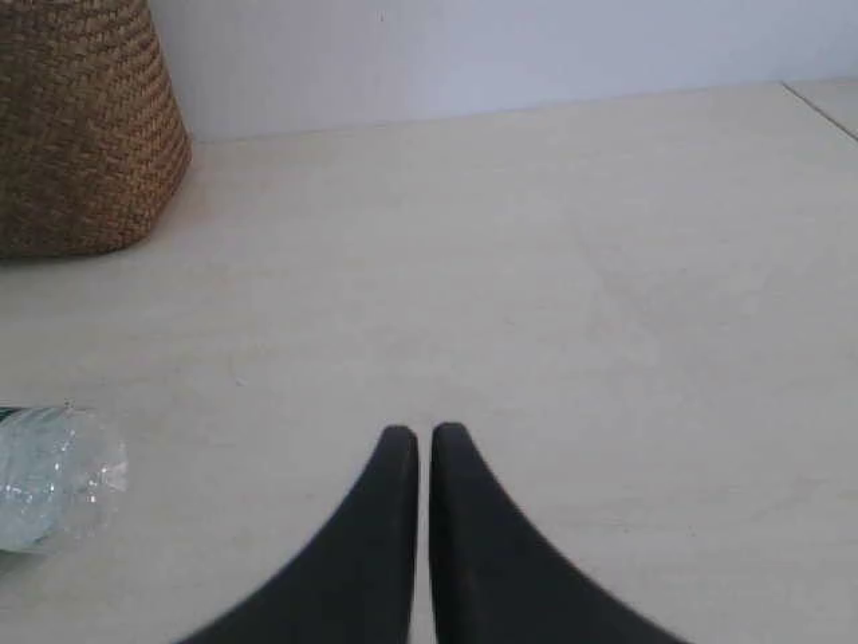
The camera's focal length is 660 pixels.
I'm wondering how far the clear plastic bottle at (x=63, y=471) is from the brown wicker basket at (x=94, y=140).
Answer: 25.7 cm
